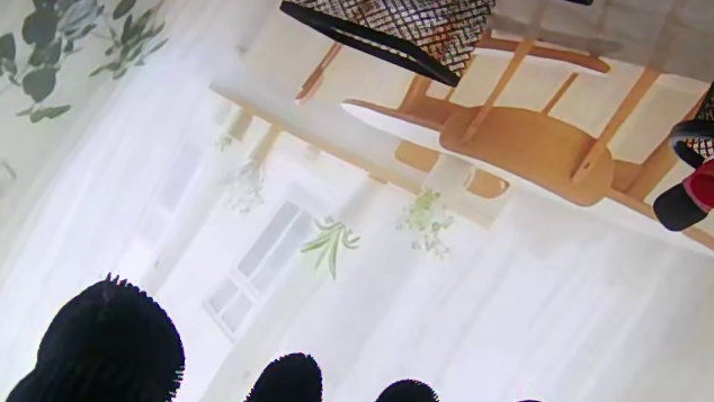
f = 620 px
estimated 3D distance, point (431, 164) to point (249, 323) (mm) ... 243
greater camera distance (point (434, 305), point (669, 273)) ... point (434, 305)
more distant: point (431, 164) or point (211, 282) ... point (211, 282)
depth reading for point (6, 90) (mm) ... 1140
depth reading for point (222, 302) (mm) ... 668
